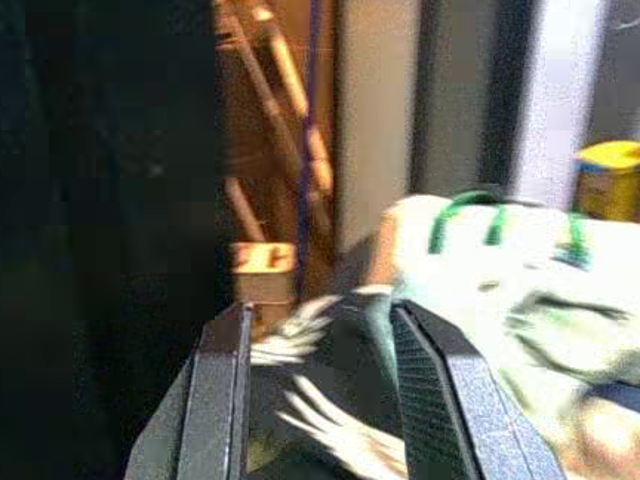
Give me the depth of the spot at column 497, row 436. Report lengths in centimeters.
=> roughly 7.7 cm
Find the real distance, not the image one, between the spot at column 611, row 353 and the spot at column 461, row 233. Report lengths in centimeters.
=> roughly 15.1 cm
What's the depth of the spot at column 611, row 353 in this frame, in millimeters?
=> roughly 291 mm
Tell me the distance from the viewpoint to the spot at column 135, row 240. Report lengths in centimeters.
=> roughly 39.6 cm
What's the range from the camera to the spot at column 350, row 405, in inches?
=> roughly 12.0 in
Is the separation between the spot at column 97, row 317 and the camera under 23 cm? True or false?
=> false
